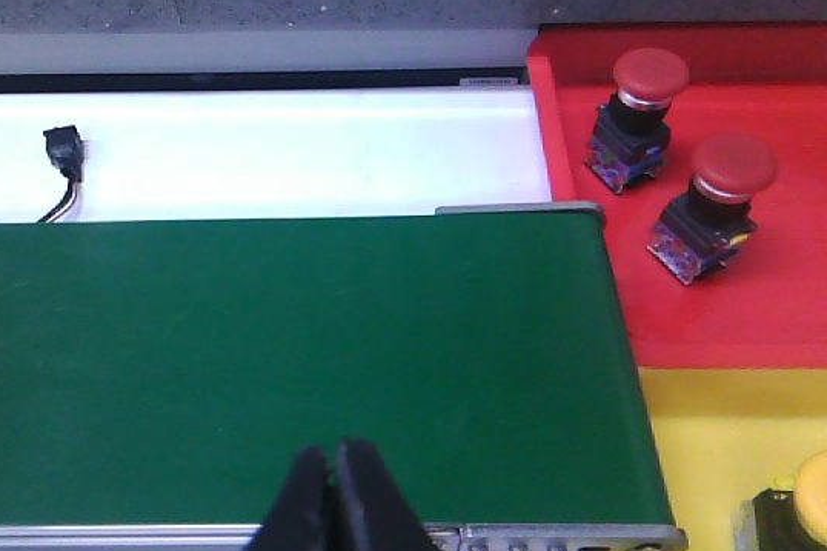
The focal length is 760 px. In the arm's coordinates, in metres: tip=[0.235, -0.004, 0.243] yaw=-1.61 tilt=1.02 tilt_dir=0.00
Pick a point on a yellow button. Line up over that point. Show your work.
Yellow button: pixel (812, 476)
Spot straight below the gripper: below the image
Gap right in the image ≈ 0.154 m
Gap up in the image ≈ 0.069 m
Image right, in the arm's axes = (cos(yaw), sin(yaw)) = (cos(-1.61), sin(-1.61)) = (-0.039, -0.999)
Image up, in the arm's axes = (-sin(yaw), cos(yaw)) = (0.999, -0.039)
Move = gap right * image right + gap up * image up = 0.154 * (-0.039, -0.999) + 0.069 * (0.999, -0.039) = (0.063, -0.157) m
Goal = tip + move = (0.235, -0.004) + (0.063, -0.157) = (0.298, -0.161) m
Length of the move = sqrt(0.063^2 + (-0.157)^2) = 0.169 m
Lined up to begin with (within 0.02 m)? 0.169 >= 0.02, so no
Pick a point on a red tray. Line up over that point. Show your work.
Red tray: pixel (757, 314)
Spot straight below the gripper: below the image
Gap right in the image ≈ 0.199 m
Gap up in the image ≈ 0.187 m
Image right, in the arm's axes = (cos(yaw), sin(yaw)) = (cos(-1.61), sin(-1.61)) = (-0.039, -0.999)
Image up, in the arm's axes = (-sin(yaw), cos(yaw)) = (0.999, -0.039)
Move = gap right * image right + gap up * image up = 0.199 * (-0.039, -0.999) + 0.187 * (0.999, -0.039) = (0.179, -0.206) m
Goal = tip + move = (0.235, -0.004) + (0.179, -0.206) = (0.414, -0.210) m
Length of the move = sqrt(0.179^2 + (-0.206)^2) = 0.273 m
Lined up to begin with (within 0.02 m)? 0.273 >= 0.02, so no
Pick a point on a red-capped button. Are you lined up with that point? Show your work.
Red-capped button: pixel (650, 74)
Spot straight below the gripper: below the image
Gap right in the image ≈ 0.153 m
Gap up in the image ≈ 0.287 m
Image right, in the arm's axes = (cos(yaw), sin(yaw)) = (cos(-1.61), sin(-1.61)) = (-0.039, -0.999)
Image up, in the arm's axes = (-sin(yaw), cos(yaw)) = (0.999, -0.039)
Move = gap right * image right + gap up * image up = 0.153 * (-0.039, -0.999) + 0.287 * (0.999, -0.039) = (0.281, -0.164) m
Goal = tip + move = (0.235, -0.004) + (0.281, -0.164) = (0.516, -0.168) m
Length of the move = sqrt(0.281^2 + (-0.164)^2) = 0.325 m
Lined up (within 0.02 m)? 0.325 >= 0.02, so no
